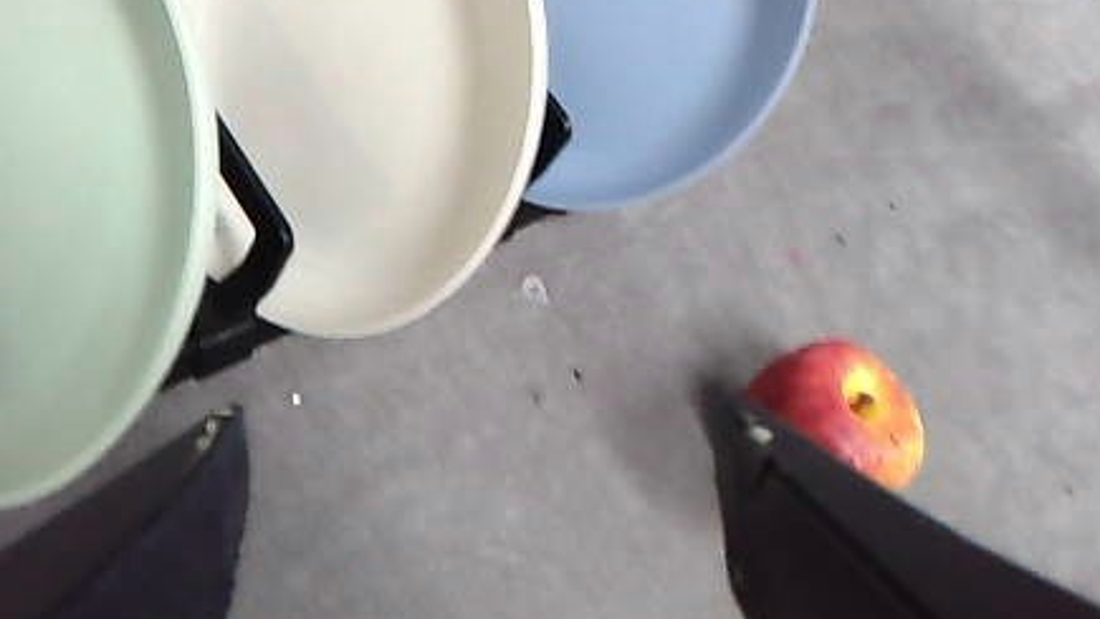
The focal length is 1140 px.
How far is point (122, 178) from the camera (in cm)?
34.6
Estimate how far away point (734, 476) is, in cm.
13.1
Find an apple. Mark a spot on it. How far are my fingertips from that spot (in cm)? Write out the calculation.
Where the fingertips would meet: pixel (483, 440), depth ≈ 13.3 cm
Apple: pixel (828, 390), depth ≈ 47.5 cm
Forward = object depth - fingertip depth = 47.5 - 13.3 = 34.2 cm
Right of the fingertips ≈ 14.2 cm
Down from the fingertips ≈ 4.8 cm
Distance = √(forward² + right² + down²) = √(34.2² + 14.2² + 4.8²) = 37.3 cm
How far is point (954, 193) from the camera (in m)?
0.679
